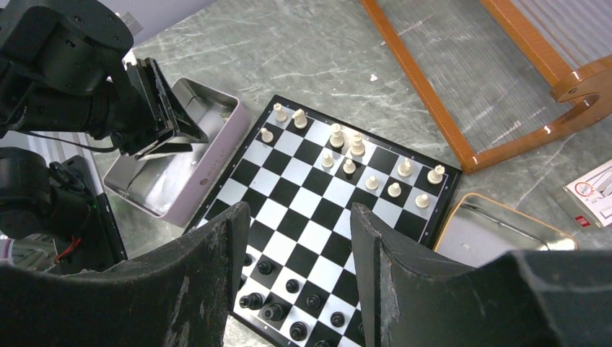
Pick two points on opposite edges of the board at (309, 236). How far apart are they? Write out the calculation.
Actual span ≈ 28.1 cm
Endpoints: (250, 327), (375, 136)
Span in the image = √((375 - 250)² + (327 - 136)²) = 228 px
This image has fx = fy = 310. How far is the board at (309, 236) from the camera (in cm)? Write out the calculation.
Depth = focal length × actual span / span in the image = 310 × 28.1 / 228 = 38.2 cm
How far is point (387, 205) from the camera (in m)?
0.38
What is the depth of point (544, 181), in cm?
38.6
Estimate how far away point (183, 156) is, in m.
0.47
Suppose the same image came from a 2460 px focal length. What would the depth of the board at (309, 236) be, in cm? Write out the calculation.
Depth = focal length × actual span / span in the image = 2460 × 28.1 / 228 = 303.2 cm
